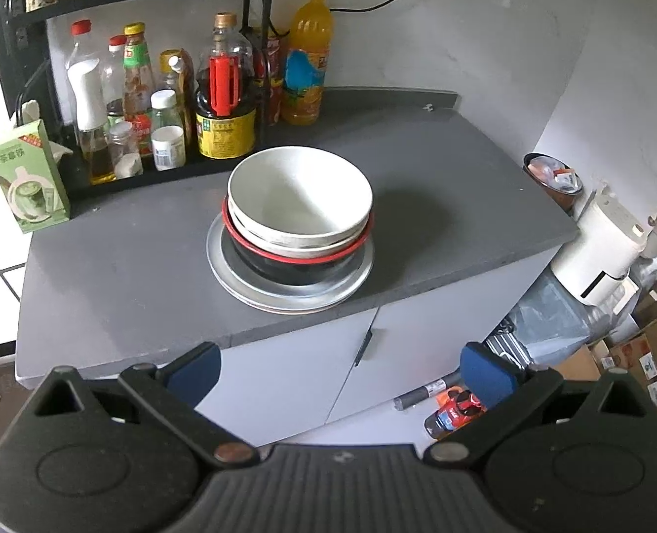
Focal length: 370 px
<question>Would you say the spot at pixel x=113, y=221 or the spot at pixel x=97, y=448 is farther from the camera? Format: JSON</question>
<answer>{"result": "spot at pixel x=113, y=221"}</answer>
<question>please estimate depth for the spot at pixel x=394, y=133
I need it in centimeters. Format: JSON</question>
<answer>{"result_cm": 75.9}</answer>
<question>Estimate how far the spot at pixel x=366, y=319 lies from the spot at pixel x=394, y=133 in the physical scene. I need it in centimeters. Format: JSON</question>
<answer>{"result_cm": 43.9}</answer>
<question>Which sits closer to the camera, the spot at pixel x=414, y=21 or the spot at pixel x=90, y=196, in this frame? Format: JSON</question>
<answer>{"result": "spot at pixel x=90, y=196"}</answer>
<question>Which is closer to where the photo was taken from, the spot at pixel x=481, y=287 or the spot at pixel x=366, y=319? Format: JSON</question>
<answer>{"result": "spot at pixel x=366, y=319"}</answer>
